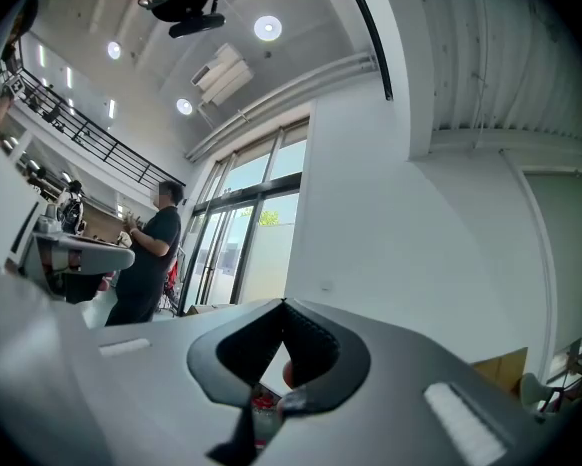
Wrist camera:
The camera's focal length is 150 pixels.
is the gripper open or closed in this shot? Looks closed at the tips
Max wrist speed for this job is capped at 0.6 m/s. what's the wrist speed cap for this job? The wrist speed is capped at 0.6 m/s.
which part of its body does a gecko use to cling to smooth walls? A gecko clings with its toe pads, which are covered in tiny hairs.
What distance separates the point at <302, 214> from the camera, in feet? 5.0 feet.
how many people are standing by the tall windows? Just one
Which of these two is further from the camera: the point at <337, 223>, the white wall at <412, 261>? The point at <337, 223>.
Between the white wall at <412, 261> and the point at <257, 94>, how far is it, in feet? 15.1 feet.
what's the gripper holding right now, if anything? Nothing that I can see
